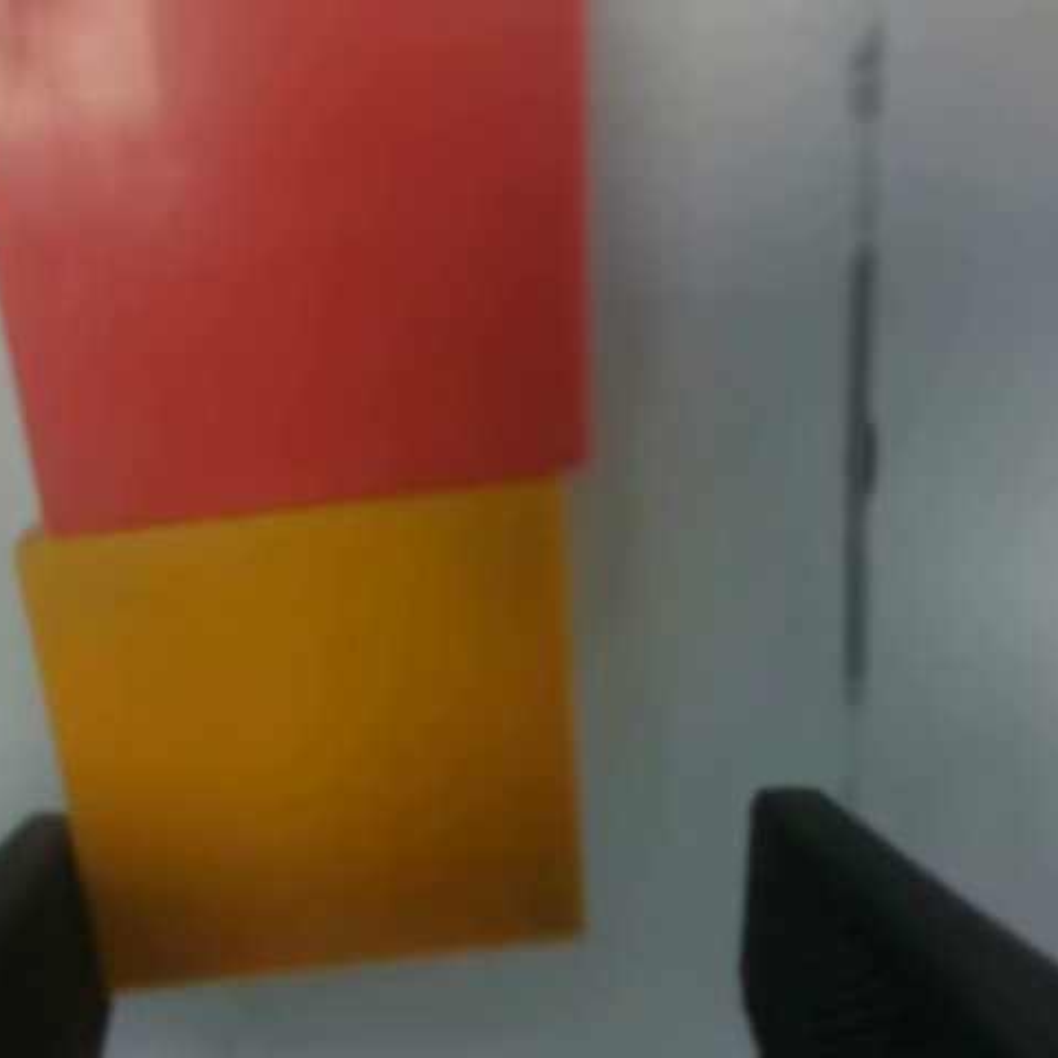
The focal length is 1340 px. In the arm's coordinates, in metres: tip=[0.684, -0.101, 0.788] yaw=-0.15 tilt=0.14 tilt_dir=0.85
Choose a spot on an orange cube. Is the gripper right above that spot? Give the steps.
Orange cube: pixel (318, 728)
Where the gripper would land: (394, 865)
Gap right in the picture ≈ -0.008 m
Gap up in the picture ≈ 0.021 m
Picture right, in the arm's axes = (cos(yaw), sin(yaw)) = (cos(-0.15), sin(-0.15)) = (0.989, -0.149)
Picture up, in the arm's axes = (-sin(yaw), cos(yaw)) = (0.149, 0.989)
Move = gap right × picture right + gap up × picture up = -0.008 × (0.989, -0.149) + 0.021 × (0.149, 0.989) = (-0.005, 0.022) m
New position = tip + move = (0.684, -0.101) + (-0.005, 0.022) = (0.679, -0.079) m
Length of the move = √((-0.005)² + 0.022²) = 0.023 m
Lined up (within 0.02 m)? 0.023 ≥ 0.02, so no
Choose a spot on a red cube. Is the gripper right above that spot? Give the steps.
Red cube: pixel (274, 243)
Where the gripper would land: (394, 865)
Gap right in the picture ≈ -0.010 m
Gap up in the picture ≈ 0.056 m
Picture right, in the arm's axes = (cos(yaw), sin(yaw)) = (cos(-0.15), sin(-0.15)) = (0.989, -0.149)
Picture up, in the arm's axes = (-sin(yaw), cos(yaw)) = (0.149, 0.989)
Move = gap right × picture right + gap up × picture up = -0.010 × (0.989, -0.149) + 0.056 × (0.149, 0.989) = (-0.002, 0.057) m
New position = tip + move = (0.684, -0.101) + (-0.002, 0.057) = (0.682, -0.044) m
Length of the move = √((-0.002)² + 0.057²) = 0.057 m
Lined up (within 0.02 m)? 0.057 ≥ 0.02, so no
